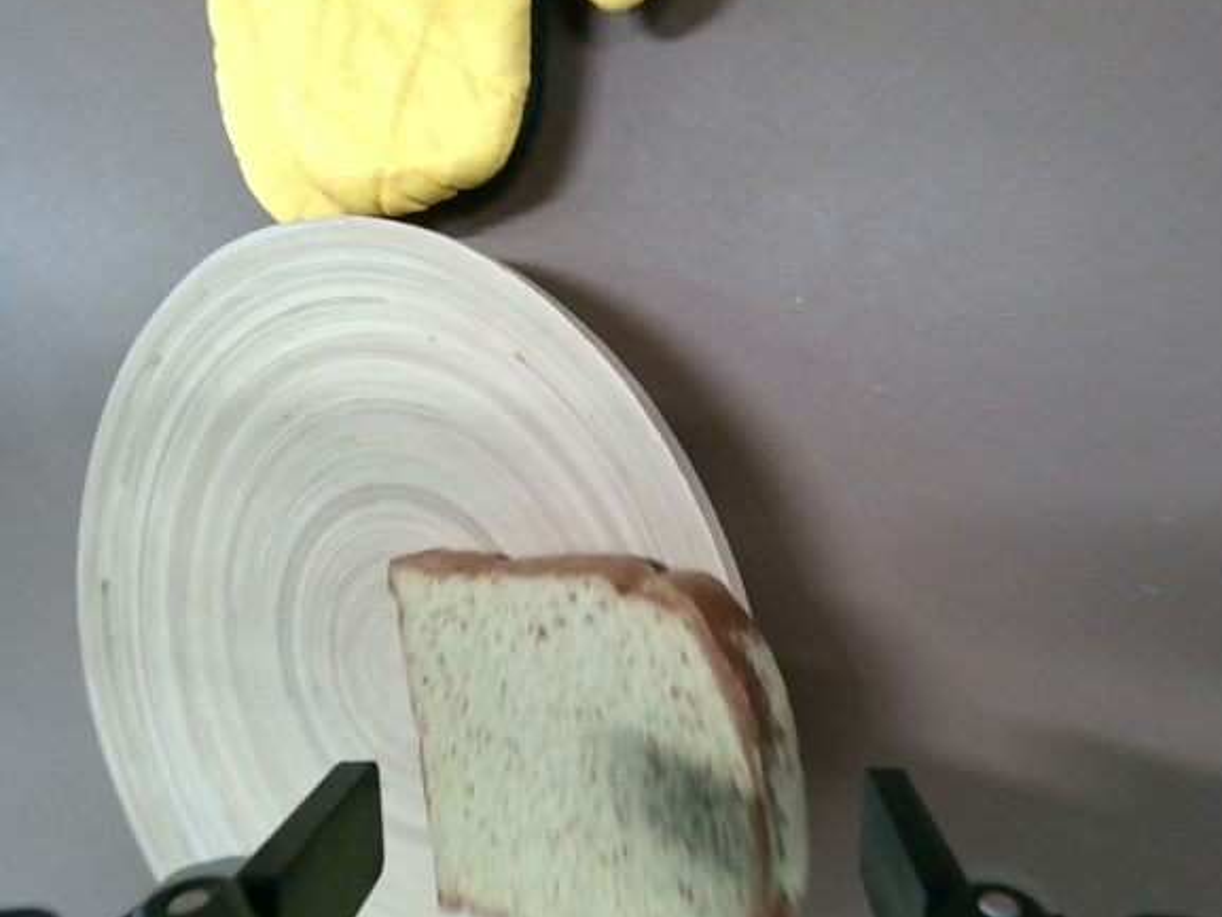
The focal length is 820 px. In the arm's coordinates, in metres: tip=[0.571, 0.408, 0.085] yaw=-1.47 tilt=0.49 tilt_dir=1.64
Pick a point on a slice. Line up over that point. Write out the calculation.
Slice: pixel (604, 761)
Spot straight below the gripper: (682, 741)
Gap right in the picture ≈ -0.025 m
Gap up in the picture ≈ -0.012 m
Picture right, in the arm's axes = (cos(yaw), sin(yaw)) = (cos(-1.47), sin(-1.47)) = (0.101, -0.995)
Picture up, in the arm's axes = (-sin(yaw), cos(yaw)) = (0.995, 0.101)
Move = gap right × picture right + gap up × picture up = -0.025 × (0.101, -0.995) + (-0.012) × (0.995, 0.101) = (-0.014, 0.024) m
Target = tip + move = (0.571, 0.408) + (-0.014, 0.024) = (0.557, 0.432) m
Distance to move = √((-0.014)² + 0.024²) = 0.028 m
Lined up before the move (within 0.02 m)? 0.028 ≥ 0.02, so no
